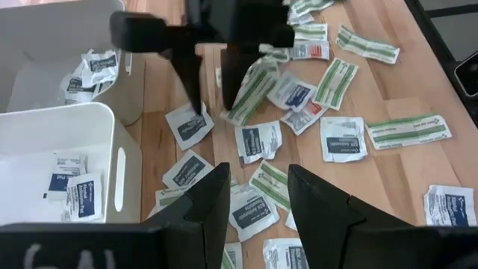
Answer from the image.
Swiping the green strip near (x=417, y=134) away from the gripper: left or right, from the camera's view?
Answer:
right
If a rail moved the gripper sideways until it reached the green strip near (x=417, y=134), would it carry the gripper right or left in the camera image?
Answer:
right
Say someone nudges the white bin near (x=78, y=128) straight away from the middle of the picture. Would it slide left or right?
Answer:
left
